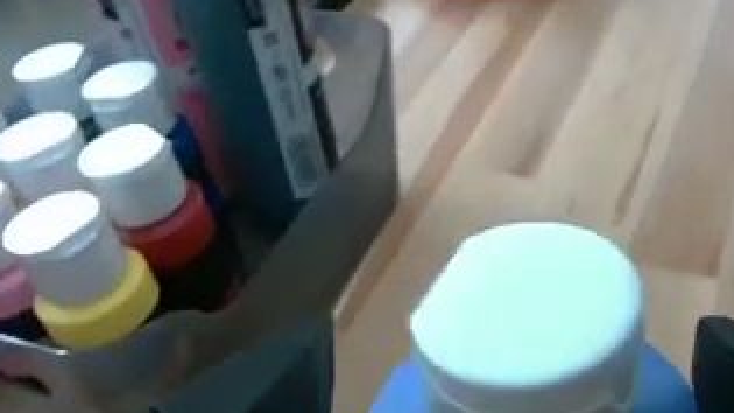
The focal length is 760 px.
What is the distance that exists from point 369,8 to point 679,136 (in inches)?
10.03

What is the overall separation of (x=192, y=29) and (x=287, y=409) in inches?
9.34

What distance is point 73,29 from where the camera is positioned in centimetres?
283.9

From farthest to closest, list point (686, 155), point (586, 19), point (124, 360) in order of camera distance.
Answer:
point (586, 19) → point (686, 155) → point (124, 360)

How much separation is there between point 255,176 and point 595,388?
0.874 ft

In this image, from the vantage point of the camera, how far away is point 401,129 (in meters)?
0.415

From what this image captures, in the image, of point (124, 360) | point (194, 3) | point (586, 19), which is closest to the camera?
point (124, 360)

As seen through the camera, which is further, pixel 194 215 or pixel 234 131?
pixel 234 131

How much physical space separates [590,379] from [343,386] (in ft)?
0.715

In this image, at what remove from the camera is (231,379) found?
8.5cm

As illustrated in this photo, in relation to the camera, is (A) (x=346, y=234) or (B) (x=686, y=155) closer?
(A) (x=346, y=234)

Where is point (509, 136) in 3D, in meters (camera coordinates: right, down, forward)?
(0.075, -0.036, 0.391)

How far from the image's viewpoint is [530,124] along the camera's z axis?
1.296ft

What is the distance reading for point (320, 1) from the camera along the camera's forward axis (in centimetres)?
52.2

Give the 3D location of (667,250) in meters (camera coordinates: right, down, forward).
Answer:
(0.127, 0.019, 0.307)

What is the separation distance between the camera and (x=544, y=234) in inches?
3.55

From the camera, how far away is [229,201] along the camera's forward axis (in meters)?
0.345

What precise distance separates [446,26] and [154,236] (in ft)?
1.010

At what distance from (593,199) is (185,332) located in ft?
0.646

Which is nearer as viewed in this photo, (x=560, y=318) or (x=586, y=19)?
(x=560, y=318)

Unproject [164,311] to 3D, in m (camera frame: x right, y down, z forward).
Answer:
(-0.065, 0.034, 0.251)

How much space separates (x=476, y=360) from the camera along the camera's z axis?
80 millimetres

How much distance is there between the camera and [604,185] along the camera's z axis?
0.347 meters
